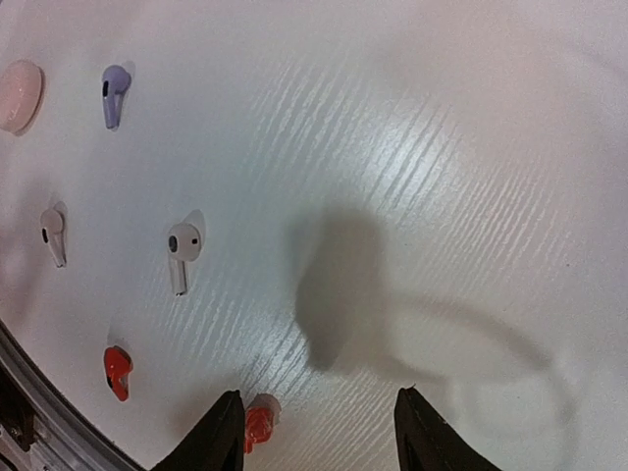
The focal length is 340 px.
How far does the camera sit from the lilac earbud at (115, 95) in mm? Roughly is fine. -> I'd say 135 millimeters.
Roughly how much farther back than the spot at (479, 56) is the spot at (78, 278) in mm? Roughly is fine. -> Around 39 millimeters, I think.
Estimate how far from the lens the spot at (147, 69) is. In mm, please. Roughly is fine. -> The spot at (147, 69) sits about 138 millimeters away.
Please compute the straight-line distance between the spot at (58, 138) and the spot at (479, 56). In mm, please. Roughly is fine. -> My estimate is 222 millimeters.
Give the depth of the spot at (412, 340) relative to the camera. In mm, please. Roughly is fine. -> Close to 126 millimeters.
If I'm looking through this camera, how far away is the spot at (58, 138) in mm? Roughly is fine. -> Looks like 151 millimeters.
Given 100 millimeters, is the spot at (67, 360) nearer the camera than that? True or false? -> False
